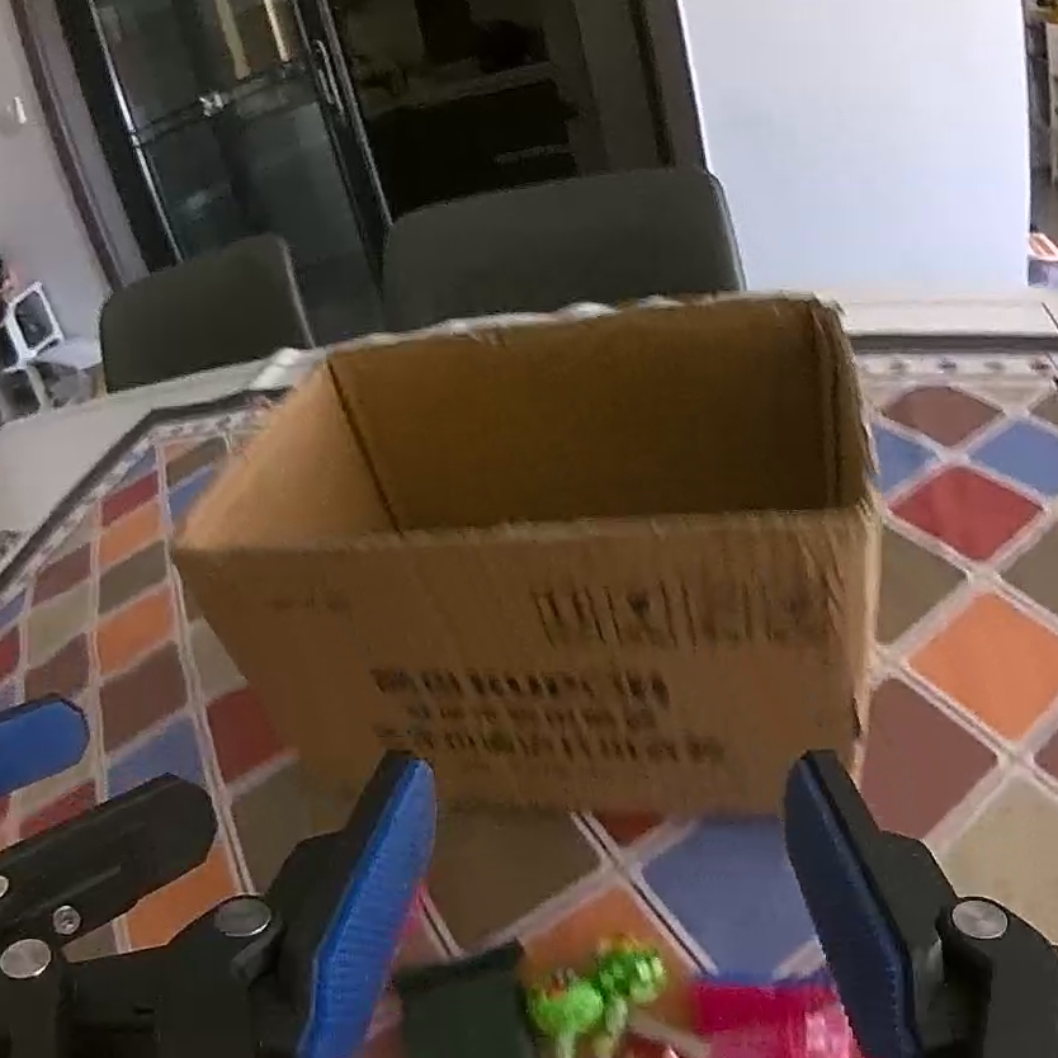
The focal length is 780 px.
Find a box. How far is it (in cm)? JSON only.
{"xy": [580, 560], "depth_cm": 20.5}
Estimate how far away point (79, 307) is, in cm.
174.0
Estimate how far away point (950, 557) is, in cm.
37.4
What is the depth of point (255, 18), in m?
1.29
